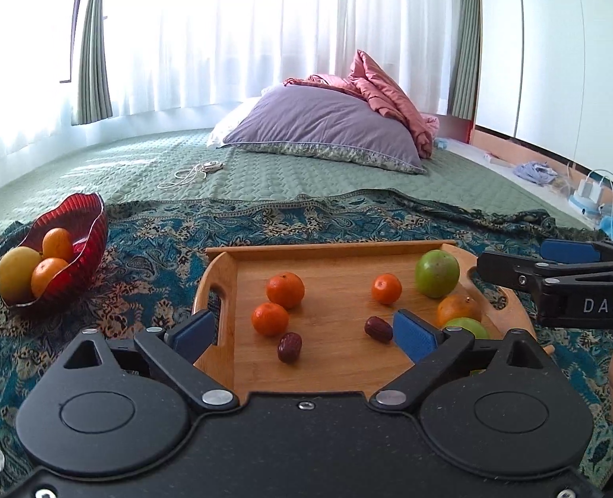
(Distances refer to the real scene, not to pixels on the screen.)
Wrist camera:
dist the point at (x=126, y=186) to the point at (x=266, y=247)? About 19.9 inches.
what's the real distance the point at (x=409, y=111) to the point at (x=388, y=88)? About 5.4 inches.
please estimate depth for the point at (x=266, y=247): About 15.3 inches.
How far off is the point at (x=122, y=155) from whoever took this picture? About 39.6 inches.
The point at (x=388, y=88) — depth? About 39.0 inches.
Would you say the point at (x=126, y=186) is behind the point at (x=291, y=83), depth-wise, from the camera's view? No.
